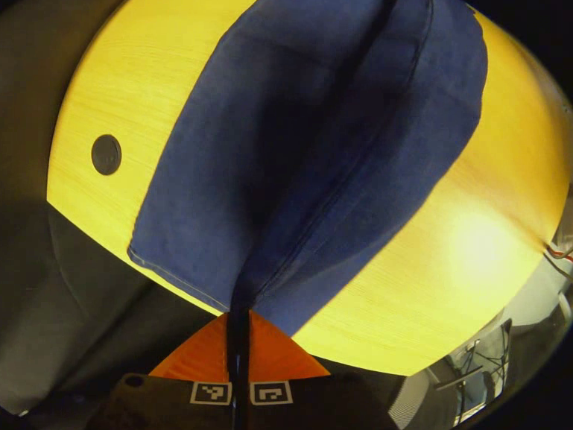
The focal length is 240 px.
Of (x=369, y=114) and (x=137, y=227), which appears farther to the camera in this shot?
(x=137, y=227)

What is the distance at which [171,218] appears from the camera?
0.673 ft

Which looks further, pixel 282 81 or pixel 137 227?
pixel 137 227

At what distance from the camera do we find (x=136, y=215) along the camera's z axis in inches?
8.31

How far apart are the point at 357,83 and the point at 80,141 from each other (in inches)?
11.27

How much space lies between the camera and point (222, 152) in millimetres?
180

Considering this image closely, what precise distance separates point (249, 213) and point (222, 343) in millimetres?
122

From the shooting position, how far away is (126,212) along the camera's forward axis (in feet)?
0.691

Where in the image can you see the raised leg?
(360, 166)

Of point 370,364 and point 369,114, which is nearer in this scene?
point 369,114

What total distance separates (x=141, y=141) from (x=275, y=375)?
230 millimetres

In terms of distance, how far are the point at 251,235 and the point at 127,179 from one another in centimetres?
14.2

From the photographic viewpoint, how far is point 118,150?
0.187 meters

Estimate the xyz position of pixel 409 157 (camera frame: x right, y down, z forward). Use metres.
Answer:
(0.095, -0.049, 0.160)

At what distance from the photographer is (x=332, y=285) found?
211 millimetres

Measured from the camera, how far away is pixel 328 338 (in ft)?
0.816

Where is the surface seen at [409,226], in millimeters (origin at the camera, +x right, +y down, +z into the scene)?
(112, 11, 195)

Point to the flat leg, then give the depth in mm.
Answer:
(211, 166), 186 mm

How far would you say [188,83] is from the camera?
164 millimetres
